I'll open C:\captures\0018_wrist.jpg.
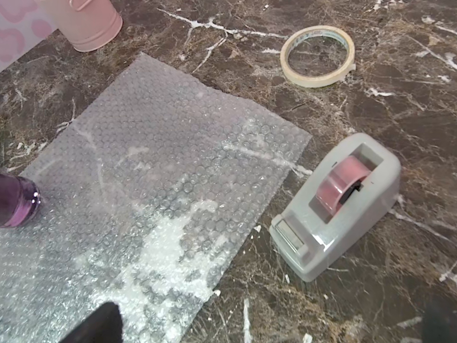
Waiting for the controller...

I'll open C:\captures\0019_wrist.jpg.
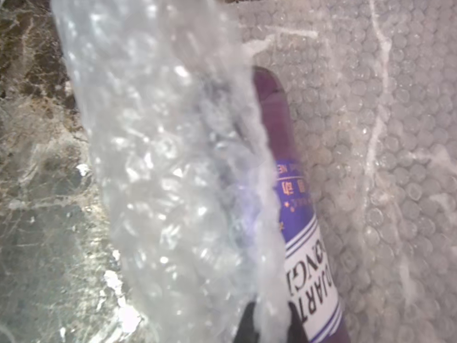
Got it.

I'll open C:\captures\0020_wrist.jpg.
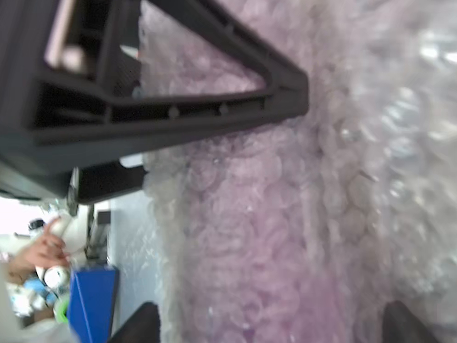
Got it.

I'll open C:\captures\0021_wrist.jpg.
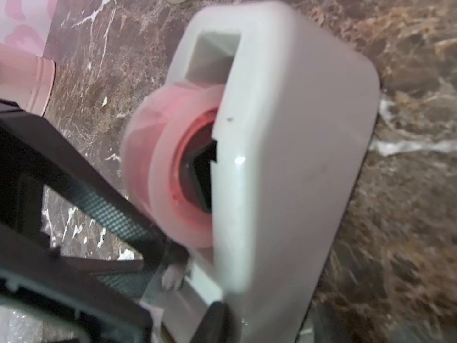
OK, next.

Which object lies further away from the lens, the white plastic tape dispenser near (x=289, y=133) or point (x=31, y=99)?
point (x=31, y=99)
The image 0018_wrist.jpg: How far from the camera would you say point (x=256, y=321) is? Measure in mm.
263
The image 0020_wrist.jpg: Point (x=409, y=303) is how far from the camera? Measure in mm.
91
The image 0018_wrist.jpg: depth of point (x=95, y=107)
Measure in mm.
454
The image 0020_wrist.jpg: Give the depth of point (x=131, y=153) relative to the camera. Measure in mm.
90
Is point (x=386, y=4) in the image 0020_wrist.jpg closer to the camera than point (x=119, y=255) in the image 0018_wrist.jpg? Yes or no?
Yes.
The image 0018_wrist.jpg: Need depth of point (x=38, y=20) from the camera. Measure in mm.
639
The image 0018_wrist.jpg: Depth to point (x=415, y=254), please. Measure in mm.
241
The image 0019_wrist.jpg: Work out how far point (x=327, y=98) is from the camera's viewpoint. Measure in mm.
189
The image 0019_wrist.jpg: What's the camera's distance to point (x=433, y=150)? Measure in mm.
179
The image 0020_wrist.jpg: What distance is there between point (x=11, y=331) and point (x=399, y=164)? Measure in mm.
120
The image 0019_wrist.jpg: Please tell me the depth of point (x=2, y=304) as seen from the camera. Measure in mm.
176
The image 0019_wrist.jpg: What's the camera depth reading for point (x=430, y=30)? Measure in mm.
196
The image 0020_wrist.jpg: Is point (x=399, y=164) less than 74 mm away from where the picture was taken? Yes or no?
No.
